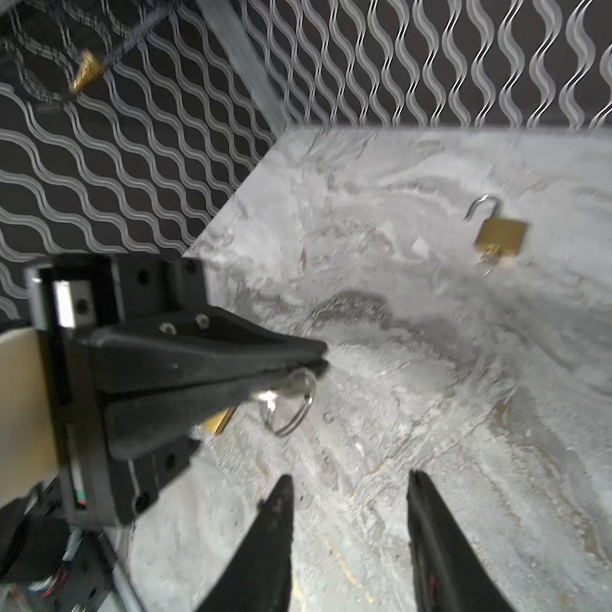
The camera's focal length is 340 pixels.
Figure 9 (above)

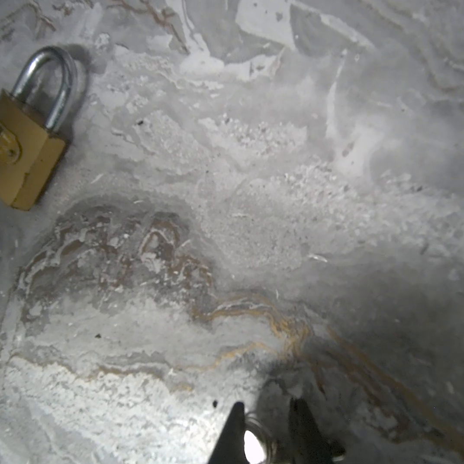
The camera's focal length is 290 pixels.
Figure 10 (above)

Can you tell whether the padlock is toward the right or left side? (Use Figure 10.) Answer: Left.
